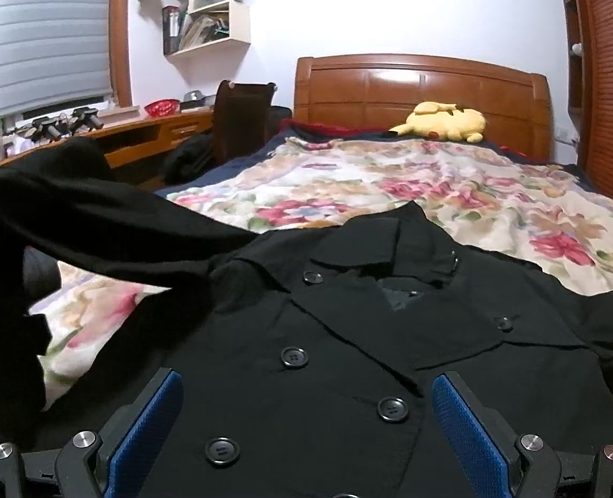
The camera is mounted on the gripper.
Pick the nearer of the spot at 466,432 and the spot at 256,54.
the spot at 466,432
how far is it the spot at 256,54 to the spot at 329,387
218.3cm
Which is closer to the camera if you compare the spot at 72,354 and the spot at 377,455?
the spot at 377,455
